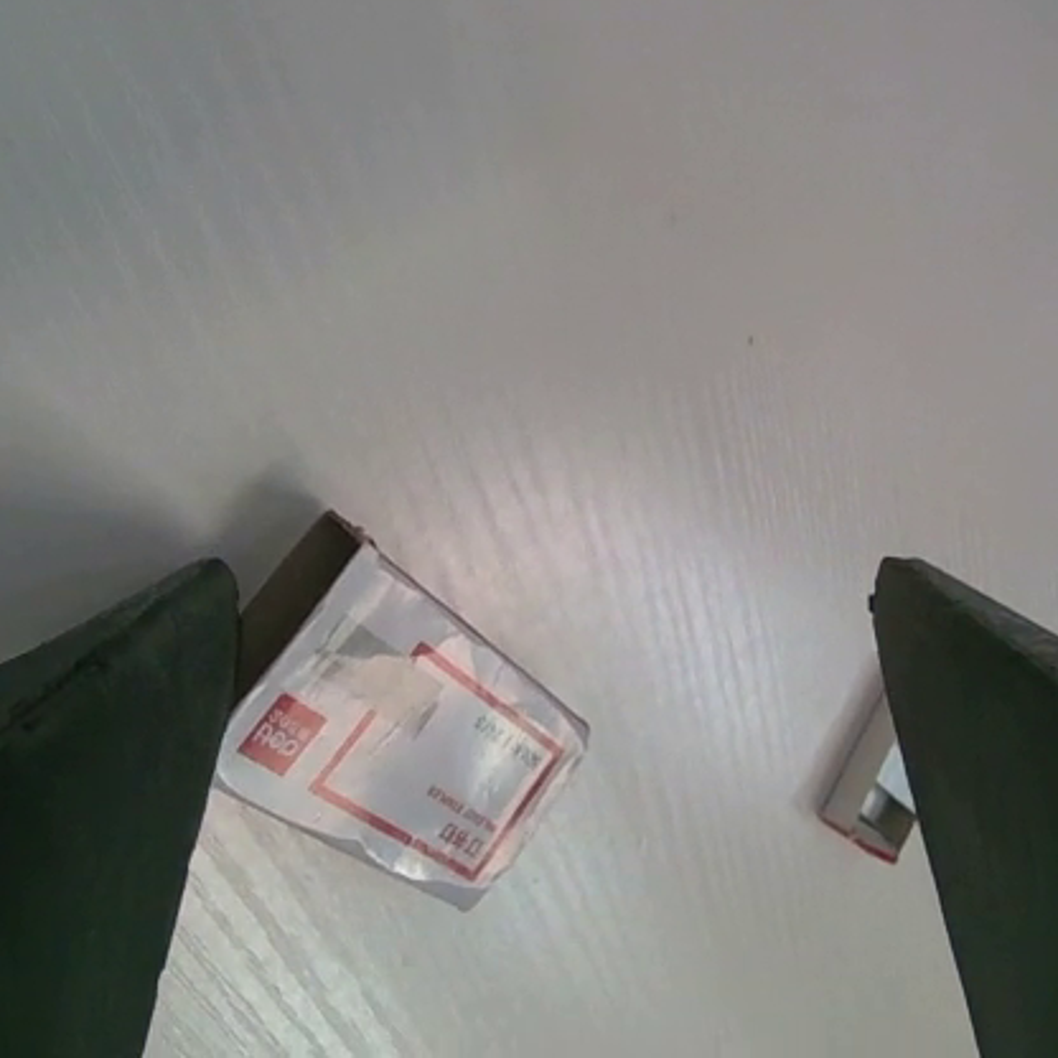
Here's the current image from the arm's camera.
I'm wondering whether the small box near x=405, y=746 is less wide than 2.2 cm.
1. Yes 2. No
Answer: 2.
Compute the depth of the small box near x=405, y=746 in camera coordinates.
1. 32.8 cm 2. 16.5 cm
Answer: 2.
